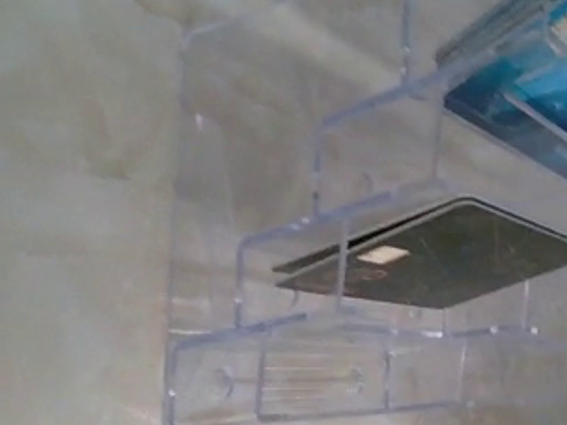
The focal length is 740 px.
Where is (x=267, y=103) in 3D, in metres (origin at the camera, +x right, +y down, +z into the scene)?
(-0.004, -0.031, 0.221)

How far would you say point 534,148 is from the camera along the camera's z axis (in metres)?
0.19

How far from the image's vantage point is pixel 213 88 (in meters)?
0.20

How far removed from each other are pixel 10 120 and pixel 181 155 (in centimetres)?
4.7

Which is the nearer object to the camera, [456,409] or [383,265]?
[383,265]

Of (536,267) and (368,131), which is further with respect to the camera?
(368,131)

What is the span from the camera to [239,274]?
20.1 cm

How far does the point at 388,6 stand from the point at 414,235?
141mm

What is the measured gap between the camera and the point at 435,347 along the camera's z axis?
0.28m

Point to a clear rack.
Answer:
(288, 349)

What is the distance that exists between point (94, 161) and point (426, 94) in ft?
0.25

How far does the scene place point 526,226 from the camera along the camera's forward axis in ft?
0.56

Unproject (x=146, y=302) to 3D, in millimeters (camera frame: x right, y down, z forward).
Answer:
(-33, 22, 180)

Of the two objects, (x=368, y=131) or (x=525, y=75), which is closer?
(x=525, y=75)

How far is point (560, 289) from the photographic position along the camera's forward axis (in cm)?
39.4

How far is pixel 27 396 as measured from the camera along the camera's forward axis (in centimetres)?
15.3

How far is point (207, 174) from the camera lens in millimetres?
200

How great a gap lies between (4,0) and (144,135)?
0.04 metres
